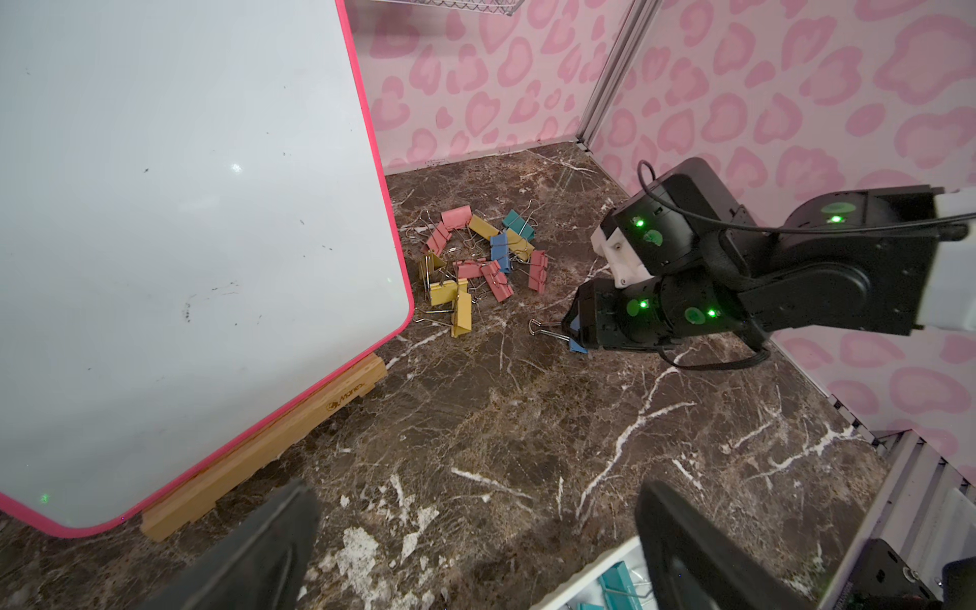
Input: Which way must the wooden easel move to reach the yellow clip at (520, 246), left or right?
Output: Right
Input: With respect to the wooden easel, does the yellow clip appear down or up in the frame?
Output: Up
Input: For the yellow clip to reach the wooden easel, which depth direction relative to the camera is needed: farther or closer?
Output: Closer
